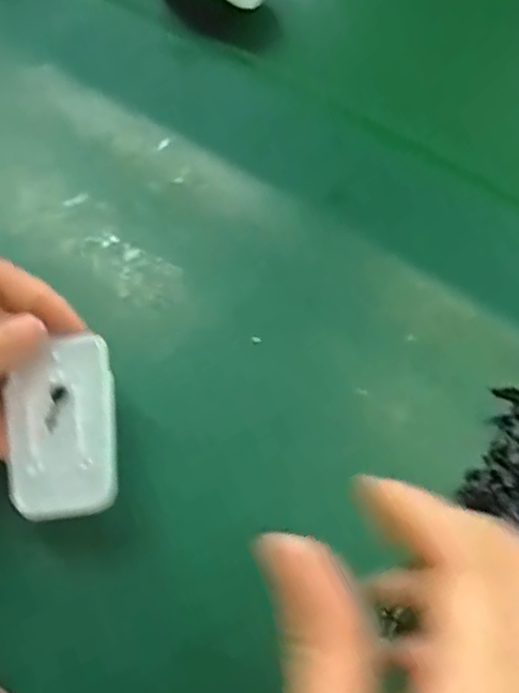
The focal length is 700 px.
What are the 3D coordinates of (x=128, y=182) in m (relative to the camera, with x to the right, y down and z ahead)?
(-0.064, -0.080, 0.339)

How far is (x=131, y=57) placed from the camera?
371 mm

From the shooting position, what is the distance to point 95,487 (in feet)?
0.887

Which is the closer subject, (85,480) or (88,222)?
(85,480)

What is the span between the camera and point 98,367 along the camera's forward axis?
27.7 centimetres

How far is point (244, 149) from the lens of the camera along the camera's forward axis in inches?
13.75

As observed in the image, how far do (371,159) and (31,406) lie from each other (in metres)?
0.206

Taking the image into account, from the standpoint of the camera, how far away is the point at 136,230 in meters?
0.332

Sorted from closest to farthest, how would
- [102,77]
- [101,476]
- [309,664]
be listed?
[309,664] → [101,476] → [102,77]

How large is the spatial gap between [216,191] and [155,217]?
3.3cm

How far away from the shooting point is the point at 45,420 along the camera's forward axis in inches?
10.93

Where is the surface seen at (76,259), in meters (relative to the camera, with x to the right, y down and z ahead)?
(-0.086, -0.041, 0.327)

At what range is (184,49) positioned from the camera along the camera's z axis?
36.5 cm

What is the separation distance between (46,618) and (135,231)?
7.98 inches

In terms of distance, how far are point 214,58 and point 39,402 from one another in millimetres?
203

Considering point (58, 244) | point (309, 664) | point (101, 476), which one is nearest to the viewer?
point (309, 664)

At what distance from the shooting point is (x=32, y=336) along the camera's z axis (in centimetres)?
28.1

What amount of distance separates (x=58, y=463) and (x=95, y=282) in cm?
9.0

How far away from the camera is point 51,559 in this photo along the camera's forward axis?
35.4cm

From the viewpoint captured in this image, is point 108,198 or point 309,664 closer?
point 309,664

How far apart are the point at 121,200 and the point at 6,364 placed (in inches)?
4.05

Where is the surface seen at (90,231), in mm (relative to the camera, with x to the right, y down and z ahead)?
(-81, -55, 333)
